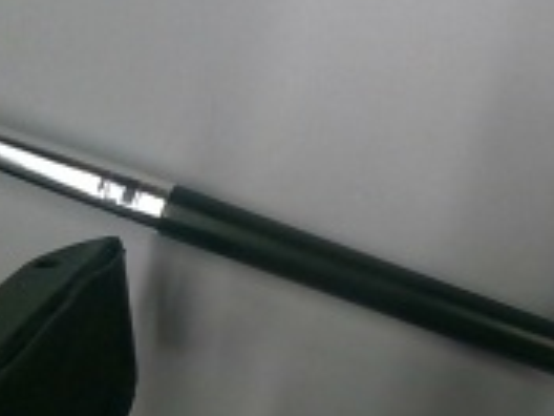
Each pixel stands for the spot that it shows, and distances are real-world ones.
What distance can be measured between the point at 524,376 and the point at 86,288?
0.220 ft

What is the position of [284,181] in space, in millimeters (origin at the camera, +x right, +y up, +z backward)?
(2, 4, -105)

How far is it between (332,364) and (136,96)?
0.167 ft

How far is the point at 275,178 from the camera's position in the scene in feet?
0.34

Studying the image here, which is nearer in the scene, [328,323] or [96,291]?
[96,291]

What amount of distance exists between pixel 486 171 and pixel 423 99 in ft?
0.05

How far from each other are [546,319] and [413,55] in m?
0.04

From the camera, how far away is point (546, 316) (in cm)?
10.2

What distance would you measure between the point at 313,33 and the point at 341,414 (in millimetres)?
60

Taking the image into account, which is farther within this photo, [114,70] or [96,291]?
[114,70]

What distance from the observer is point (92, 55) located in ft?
0.35

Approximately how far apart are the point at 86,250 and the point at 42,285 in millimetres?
11

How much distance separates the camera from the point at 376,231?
0.340 feet

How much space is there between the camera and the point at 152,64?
105mm

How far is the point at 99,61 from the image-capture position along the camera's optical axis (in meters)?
0.11

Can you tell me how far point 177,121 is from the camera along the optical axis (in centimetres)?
10.6

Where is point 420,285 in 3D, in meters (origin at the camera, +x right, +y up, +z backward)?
(0.022, -0.012, -0.103)

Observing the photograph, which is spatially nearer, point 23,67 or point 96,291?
point 96,291

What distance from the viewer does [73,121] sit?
0.11 metres

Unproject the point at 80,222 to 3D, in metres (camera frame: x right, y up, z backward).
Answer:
(-0.030, -0.002, -0.111)

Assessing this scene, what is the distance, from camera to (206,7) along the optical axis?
10.2 cm
